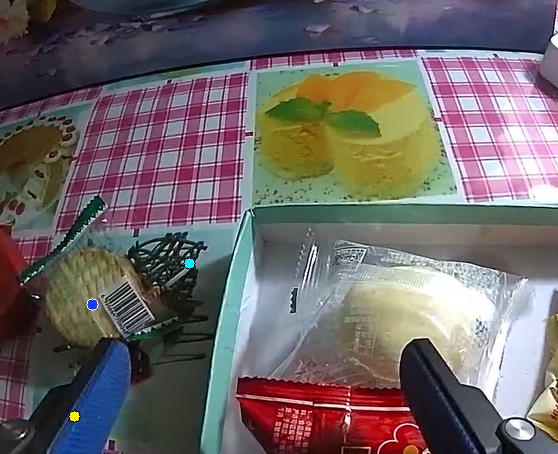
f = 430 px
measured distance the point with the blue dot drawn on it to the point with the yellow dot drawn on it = 13cm
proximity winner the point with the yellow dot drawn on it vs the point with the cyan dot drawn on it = the point with the yellow dot drawn on it
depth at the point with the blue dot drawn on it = 20cm
